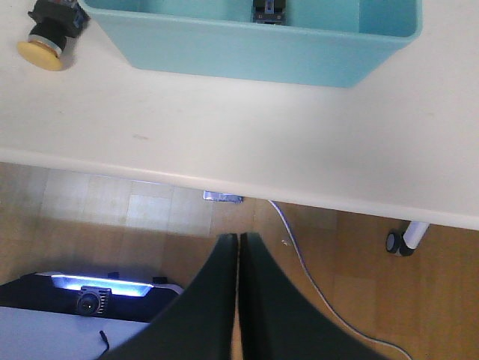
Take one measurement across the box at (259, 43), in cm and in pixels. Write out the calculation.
Actual span ≈ 21.7 cm
Endpoints: (114, 43), (407, 43)
Span in the image = 407 - 114 = 293 px
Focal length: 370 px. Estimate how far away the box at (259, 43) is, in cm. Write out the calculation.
Distance from the camera = focal length * actual span / span in the image = 370 * 21.7 / 293 = 27.4 cm
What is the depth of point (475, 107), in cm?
35.6
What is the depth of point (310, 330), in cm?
6.5
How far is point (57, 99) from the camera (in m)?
0.340
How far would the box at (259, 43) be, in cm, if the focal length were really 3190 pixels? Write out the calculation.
Distance from the camera = focal length * actual span / span in the image = 3190 * 21.7 / 293 = 236.3 cm
